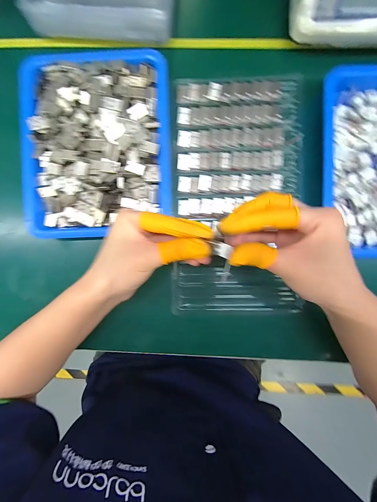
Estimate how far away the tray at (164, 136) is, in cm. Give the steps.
Endpoints: (94, 51), (94, 237)
True span: about 22.1 cm
Apparent span = 237 - 51 = 186 px
Focal length: about 230 px
Distance from the camera = focal length * true span / apparent span = 230 * 22.1 / 186 = 27.3 cm
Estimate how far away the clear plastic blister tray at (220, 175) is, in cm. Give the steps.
Endpoints: (241, 77), (239, 314)
True span: about 29.4 cm
Apparent span = sqrt((241 - 239)^2 + (314 - 77)^2) = 237 px
Distance from the camera = focal length * true span / apparent span = 230 * 29.4 / 237 = 28.5 cm
